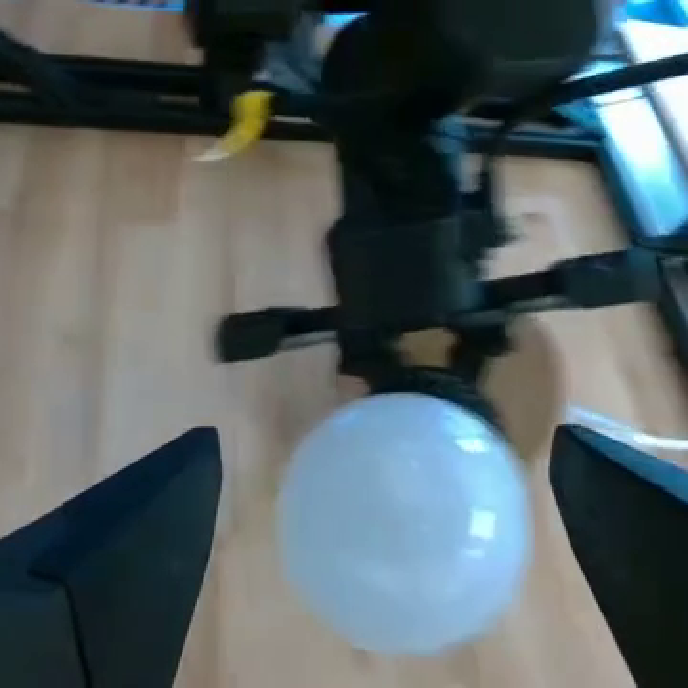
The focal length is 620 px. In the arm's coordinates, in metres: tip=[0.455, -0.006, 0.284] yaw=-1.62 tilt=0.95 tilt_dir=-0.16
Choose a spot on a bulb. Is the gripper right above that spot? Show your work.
Bulb: pixel (404, 503)
Going straight down, the gripper lands at: (276, 663)
Offset right in the picture ≈ 0.013 m
Offset up in the picture ≈ 0.006 m
Picture right, in the arm's axes = (cos(yaw), sin(yaw)) = (cos(-1.62), sin(-1.62)) = (-0.049, -0.999)
Picture up, in the arm's axes = (-sin(yaw), cos(yaw)) = (0.999, -0.049)
Move = offset right × picture right + offset up × picture up = 0.013 × (-0.049, -0.999) + 0.006 × (0.999, -0.049) = (0.005, -0.013) m
Target = tip + move = (0.455, -0.006) + (0.005, -0.013) = (0.460, -0.019) m
Distance to move = √(0.005² + (-0.013)²) = 0.014 m
Lined up (within 0.02 m)? 0.014 < 0.02, so yes
